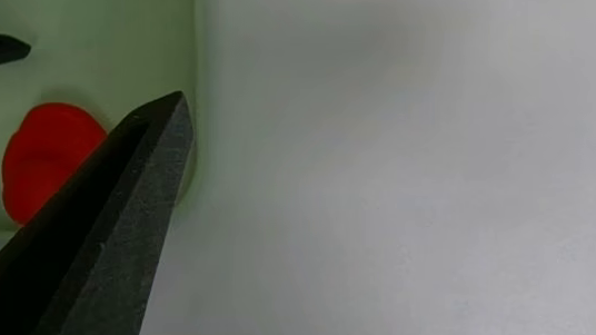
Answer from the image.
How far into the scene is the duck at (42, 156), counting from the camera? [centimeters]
29.7

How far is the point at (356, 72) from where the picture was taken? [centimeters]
30.6

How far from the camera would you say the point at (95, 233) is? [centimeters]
9.2

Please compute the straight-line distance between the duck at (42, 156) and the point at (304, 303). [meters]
0.120

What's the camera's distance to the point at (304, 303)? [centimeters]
31.2

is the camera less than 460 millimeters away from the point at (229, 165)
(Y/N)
Y

